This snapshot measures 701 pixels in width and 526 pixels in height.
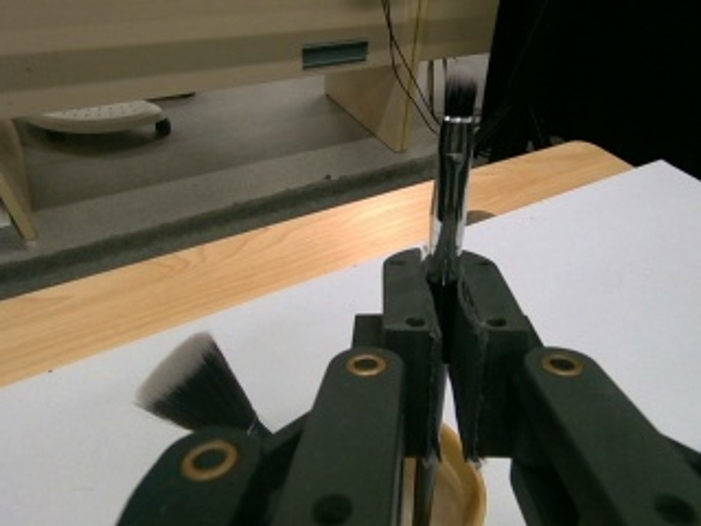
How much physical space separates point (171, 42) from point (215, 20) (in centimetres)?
12.0

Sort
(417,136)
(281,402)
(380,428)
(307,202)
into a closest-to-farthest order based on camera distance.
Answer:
(380,428) → (281,402) → (307,202) → (417,136)

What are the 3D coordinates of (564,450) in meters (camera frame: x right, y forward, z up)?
(0.026, 0.056, -0.023)

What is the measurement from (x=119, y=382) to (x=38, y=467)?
0.175 feet

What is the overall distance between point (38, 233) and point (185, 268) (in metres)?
1.185

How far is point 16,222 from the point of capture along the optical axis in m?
1.259

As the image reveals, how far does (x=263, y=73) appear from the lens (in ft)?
4.394

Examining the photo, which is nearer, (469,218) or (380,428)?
(380,428)

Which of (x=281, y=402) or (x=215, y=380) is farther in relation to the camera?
(x=281, y=402)

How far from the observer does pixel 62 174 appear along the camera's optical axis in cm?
152.7

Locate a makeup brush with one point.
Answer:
[454,165]

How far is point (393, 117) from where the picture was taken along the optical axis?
168.3 cm

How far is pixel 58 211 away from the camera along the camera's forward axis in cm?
139.7

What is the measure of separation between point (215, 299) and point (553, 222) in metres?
0.293

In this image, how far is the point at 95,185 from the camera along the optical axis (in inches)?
58.88

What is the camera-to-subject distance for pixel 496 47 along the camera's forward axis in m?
1.324

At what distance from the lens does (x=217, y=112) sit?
1886mm

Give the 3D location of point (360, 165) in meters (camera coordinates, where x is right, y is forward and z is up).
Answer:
(0.037, 1.651, 0.338)
